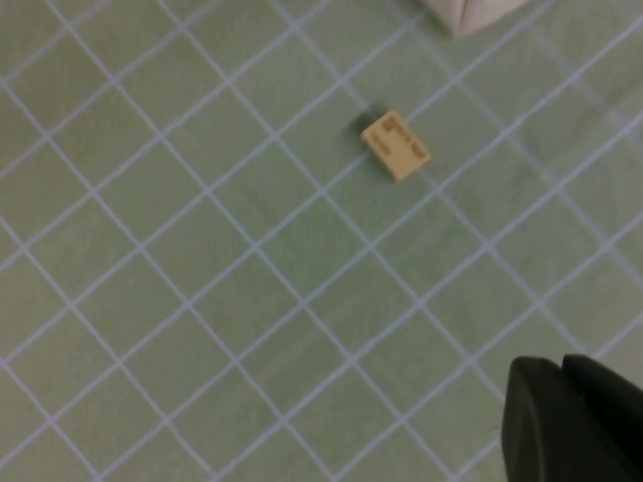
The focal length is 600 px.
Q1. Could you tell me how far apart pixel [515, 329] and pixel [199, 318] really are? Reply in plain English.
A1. The distance is about 18.0 cm.

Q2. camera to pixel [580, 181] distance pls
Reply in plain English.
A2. The depth is 34.5 cm.

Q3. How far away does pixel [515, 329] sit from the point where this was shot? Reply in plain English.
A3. Pixel [515, 329] sits about 34.1 cm away.

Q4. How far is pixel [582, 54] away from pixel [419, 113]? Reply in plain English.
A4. The distance is about 9.8 cm.

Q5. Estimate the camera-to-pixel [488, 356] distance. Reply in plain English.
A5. Approximately 34.1 cm.

